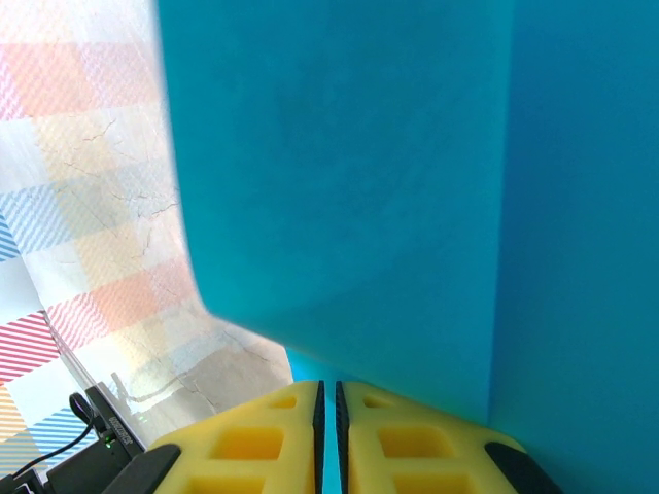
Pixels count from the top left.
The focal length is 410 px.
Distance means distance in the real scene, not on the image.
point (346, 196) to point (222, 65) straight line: 4cm
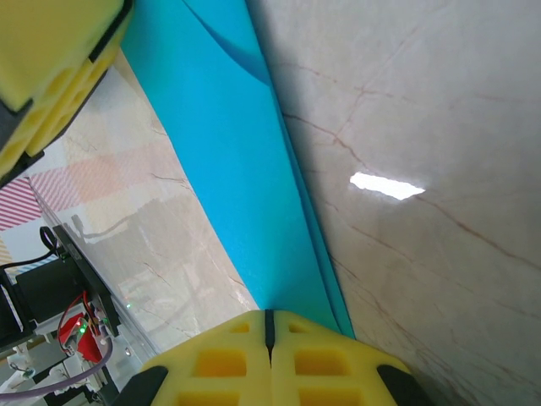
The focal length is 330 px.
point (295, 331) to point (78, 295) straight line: 40cm
